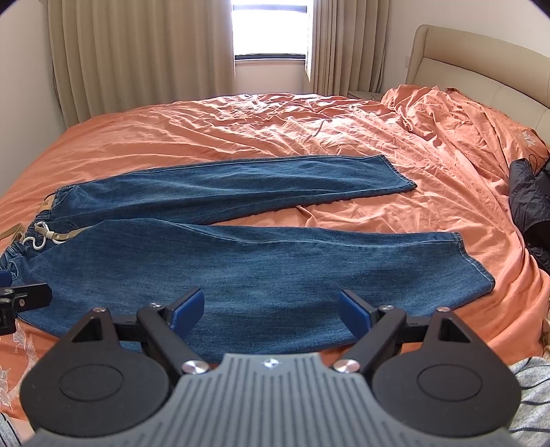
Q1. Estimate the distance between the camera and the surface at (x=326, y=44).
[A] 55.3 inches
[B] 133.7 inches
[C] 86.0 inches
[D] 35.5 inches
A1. [A]

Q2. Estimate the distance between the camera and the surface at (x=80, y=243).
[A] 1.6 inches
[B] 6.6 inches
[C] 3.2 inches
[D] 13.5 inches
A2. [D]

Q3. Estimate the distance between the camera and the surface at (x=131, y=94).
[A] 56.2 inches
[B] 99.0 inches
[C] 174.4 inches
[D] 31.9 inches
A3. [A]

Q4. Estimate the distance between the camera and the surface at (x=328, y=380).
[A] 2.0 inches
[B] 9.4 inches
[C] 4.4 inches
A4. [A]

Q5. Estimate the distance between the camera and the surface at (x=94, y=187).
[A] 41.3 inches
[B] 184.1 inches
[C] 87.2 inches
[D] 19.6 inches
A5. [D]

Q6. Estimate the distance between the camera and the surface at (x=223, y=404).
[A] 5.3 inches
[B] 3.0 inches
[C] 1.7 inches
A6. [C]

